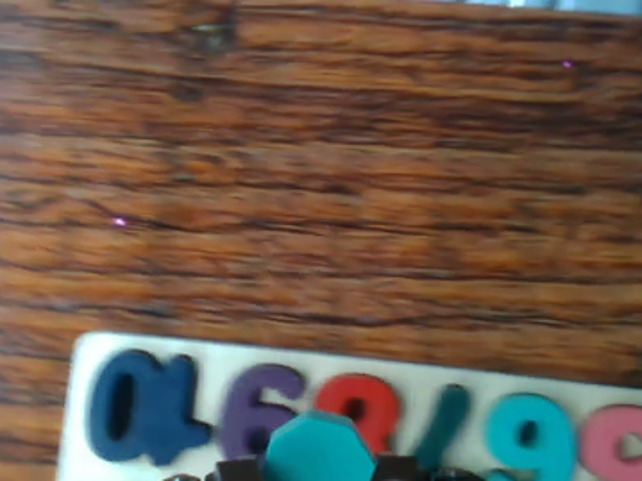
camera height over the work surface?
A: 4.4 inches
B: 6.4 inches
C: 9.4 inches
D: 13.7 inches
D
